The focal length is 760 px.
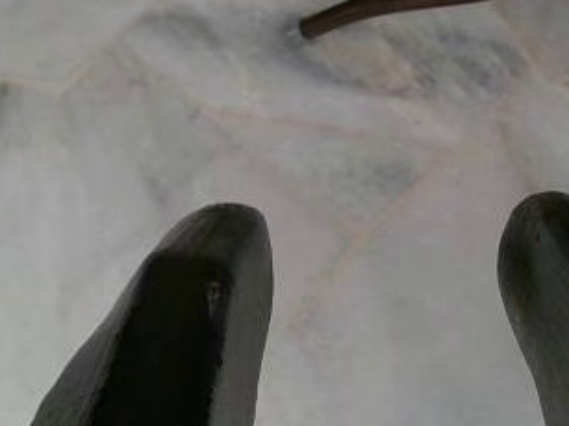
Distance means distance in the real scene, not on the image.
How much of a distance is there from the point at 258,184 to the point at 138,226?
122 millimetres

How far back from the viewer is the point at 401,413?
676 mm

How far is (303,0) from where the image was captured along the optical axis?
0.770 m

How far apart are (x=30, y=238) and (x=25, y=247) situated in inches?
0.39

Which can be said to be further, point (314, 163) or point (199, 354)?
point (314, 163)

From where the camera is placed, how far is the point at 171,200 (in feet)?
2.413

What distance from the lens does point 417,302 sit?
692mm

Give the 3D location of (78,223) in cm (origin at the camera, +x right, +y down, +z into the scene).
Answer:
(-19.6, 0.9, 74.1)

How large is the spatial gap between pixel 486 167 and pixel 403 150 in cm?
8.1

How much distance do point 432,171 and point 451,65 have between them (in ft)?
0.364

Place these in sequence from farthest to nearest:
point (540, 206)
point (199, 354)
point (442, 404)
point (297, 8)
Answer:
point (297, 8) → point (442, 404) → point (540, 206) → point (199, 354)

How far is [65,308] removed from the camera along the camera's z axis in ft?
2.385

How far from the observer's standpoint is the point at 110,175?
74.8 cm

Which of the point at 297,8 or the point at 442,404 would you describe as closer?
the point at 442,404

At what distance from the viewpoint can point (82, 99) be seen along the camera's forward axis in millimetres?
769

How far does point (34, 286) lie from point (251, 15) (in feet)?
1.115

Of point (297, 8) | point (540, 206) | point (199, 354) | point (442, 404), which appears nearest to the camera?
point (199, 354)

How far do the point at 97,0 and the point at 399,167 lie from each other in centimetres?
36.3

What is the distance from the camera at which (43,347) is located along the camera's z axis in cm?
72.2

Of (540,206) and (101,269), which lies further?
(101,269)

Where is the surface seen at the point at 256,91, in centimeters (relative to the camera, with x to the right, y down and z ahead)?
(-2.7, -12.1, 75.1)

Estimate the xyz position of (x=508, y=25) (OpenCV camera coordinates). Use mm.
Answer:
(226, -190, 740)

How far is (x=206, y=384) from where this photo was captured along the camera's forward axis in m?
0.065
